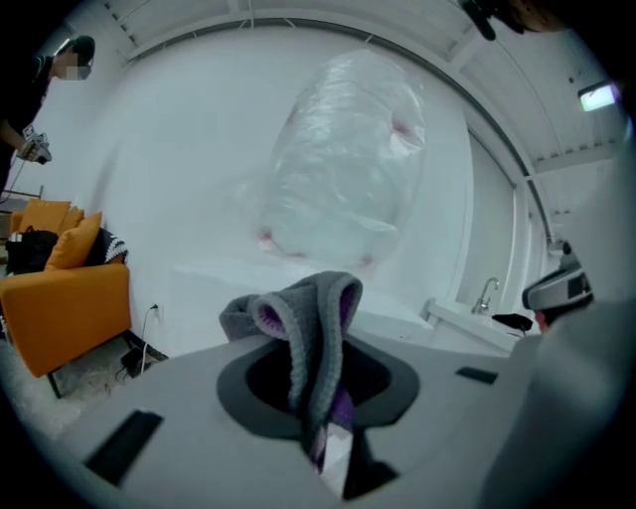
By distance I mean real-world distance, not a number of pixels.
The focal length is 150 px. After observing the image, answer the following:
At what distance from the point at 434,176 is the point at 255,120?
926mm

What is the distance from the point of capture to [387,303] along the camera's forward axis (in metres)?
0.61

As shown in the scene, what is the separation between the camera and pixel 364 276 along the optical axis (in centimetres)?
59.3

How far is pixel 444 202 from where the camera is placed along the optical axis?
630 millimetres

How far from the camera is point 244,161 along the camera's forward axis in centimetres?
52.6

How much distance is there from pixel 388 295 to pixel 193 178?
1.01 meters

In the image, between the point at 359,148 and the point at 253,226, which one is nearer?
the point at 359,148

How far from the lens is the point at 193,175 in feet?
1.65

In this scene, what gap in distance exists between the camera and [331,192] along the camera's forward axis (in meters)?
0.16

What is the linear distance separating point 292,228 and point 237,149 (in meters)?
0.62

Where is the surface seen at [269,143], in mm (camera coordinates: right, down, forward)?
(-197, -467, 532)

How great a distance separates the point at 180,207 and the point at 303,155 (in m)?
0.69

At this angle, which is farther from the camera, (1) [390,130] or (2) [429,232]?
(2) [429,232]

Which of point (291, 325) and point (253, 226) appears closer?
point (291, 325)

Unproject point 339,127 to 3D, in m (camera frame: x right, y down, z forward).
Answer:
(0.027, -0.152, 0.147)

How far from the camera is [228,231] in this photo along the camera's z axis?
1.746 feet

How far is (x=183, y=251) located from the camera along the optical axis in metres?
0.51

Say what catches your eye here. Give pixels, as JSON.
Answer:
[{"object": "grey cloth", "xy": [304, 327]}]
